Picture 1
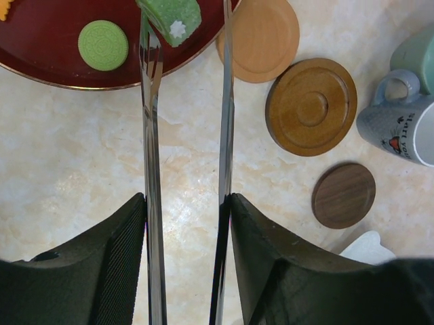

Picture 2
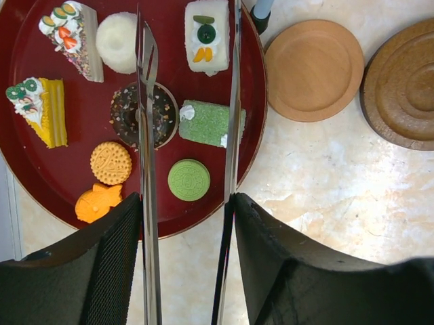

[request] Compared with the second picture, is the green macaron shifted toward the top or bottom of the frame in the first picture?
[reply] top
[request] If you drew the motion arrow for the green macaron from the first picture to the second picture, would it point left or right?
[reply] right
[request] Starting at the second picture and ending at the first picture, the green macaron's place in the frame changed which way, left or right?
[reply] left
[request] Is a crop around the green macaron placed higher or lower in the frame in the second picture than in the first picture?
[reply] lower
